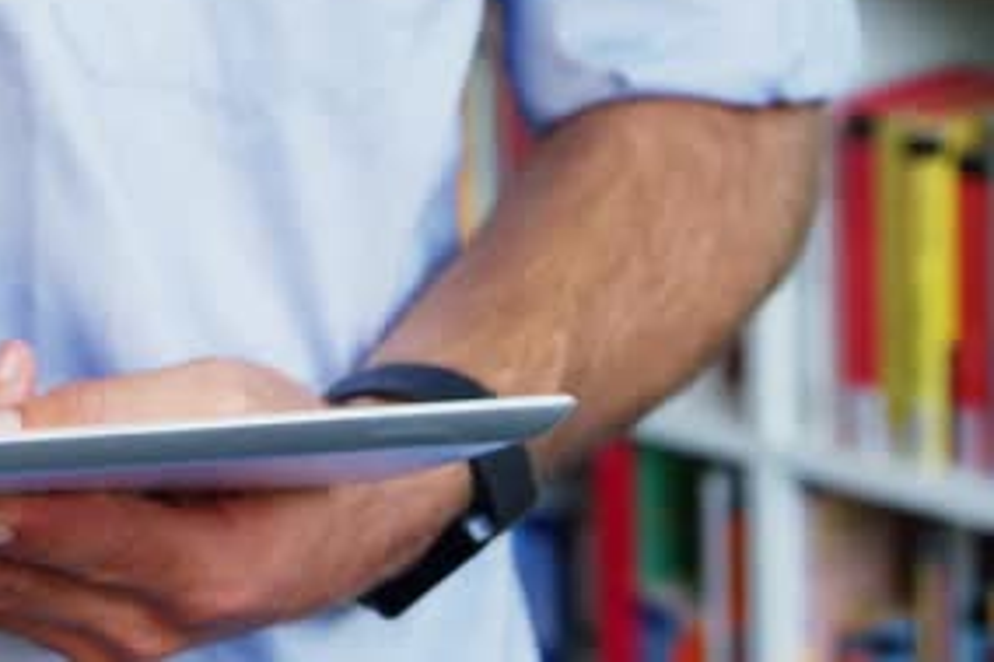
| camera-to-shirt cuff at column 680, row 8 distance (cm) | 121.5 |
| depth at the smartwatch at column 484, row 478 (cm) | 115.8 |
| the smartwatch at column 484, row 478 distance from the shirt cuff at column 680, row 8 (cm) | 13.8 |
